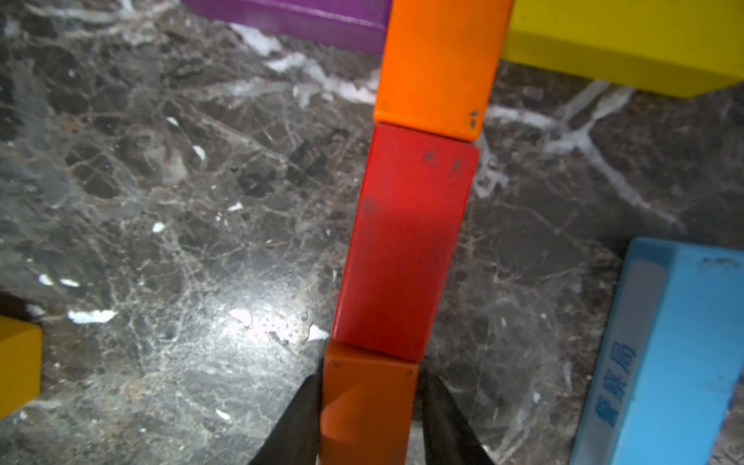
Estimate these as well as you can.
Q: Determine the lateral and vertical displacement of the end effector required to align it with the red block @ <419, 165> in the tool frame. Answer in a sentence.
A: The in-plane displacement from the gripper axis to the red block @ <419, 165> amounts to 1.3 cm to the right and 7.3 cm up.
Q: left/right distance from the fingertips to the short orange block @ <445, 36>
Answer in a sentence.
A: Compared with the fingertips, the short orange block @ <445, 36> sits off to the side by 1.9 cm to the right.
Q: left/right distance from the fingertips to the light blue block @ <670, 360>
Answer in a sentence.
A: Compared with the fingertips, the light blue block @ <670, 360> sits off to the side by 8.8 cm to the right.
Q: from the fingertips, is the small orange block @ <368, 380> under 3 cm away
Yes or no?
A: yes
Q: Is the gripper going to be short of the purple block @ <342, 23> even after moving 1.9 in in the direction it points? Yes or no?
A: no
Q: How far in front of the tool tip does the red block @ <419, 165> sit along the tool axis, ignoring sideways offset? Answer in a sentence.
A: The along-axis distance from the fingertips to the red block @ <419, 165> works out to 0.9 cm.
